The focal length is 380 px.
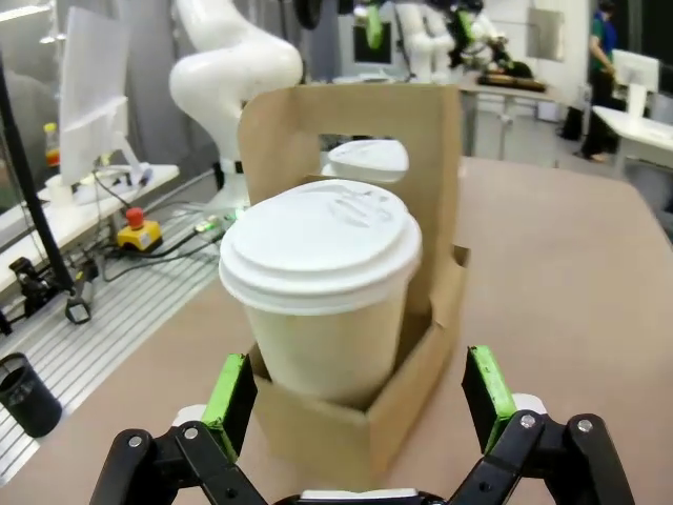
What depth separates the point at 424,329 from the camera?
232 millimetres

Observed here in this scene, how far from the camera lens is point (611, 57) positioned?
109.31 inches

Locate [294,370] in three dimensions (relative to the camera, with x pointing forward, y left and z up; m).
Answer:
(0.175, 0.019, -0.052)

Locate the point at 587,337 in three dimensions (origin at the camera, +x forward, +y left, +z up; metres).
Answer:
(0.308, -0.241, -0.073)

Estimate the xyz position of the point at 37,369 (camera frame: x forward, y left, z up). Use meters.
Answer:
(0.500, 0.519, -0.189)

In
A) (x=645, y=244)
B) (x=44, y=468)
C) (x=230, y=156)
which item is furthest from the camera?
(x=230, y=156)

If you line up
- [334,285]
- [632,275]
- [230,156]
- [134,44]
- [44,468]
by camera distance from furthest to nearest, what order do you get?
[134,44] → [230,156] → [632,275] → [44,468] → [334,285]

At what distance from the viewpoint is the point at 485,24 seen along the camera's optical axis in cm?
167.6

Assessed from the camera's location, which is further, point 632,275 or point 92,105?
point 92,105

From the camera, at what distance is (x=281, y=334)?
0.518 ft

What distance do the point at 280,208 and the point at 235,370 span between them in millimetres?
77

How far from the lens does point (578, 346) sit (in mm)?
300

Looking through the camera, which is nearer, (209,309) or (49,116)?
(209,309)

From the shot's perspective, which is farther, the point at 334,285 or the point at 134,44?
the point at 134,44

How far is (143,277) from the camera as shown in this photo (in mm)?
729

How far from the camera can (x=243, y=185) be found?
710 millimetres

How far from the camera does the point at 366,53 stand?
2.759 m

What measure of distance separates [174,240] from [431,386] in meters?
0.745

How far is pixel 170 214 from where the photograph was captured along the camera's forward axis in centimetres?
97.3

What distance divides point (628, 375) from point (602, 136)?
13.706 ft

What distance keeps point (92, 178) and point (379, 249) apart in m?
1.149

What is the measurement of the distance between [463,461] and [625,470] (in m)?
0.129

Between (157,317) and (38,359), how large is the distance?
252mm
